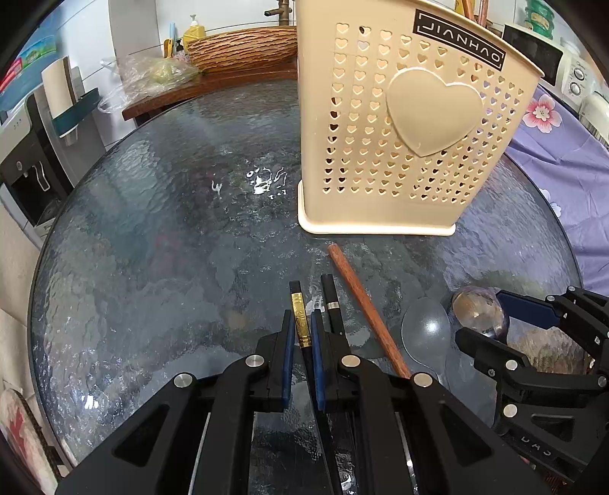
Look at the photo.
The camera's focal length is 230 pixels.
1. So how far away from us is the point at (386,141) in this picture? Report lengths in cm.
Approximately 10.6 centimeters
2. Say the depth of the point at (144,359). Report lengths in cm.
Approximately 11.4 centimeters
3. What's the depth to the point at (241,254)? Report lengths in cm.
Approximately 15.9 centimeters
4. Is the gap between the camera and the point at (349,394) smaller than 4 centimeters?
No
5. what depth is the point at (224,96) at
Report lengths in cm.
Approximately 37.2 centimeters
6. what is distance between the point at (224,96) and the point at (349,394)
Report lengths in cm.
Approximately 51.0 centimeters
